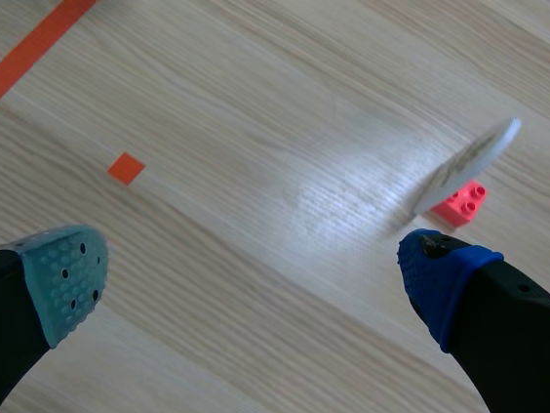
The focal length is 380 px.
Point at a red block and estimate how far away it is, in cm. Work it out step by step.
Location: (460, 204)
Edges: (443, 220), (485, 190)
Size in the image = sqrt((485 - 443)^2 + (220 - 190)^2) = 52 px
Real size ≈ 3.9 cm
Distance from the camera = focal length * real size / size in the image = 380 * 3.9 / 52 = 28.5 cm
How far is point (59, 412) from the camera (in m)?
0.238
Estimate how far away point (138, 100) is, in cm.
29.3
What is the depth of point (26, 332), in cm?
8.5
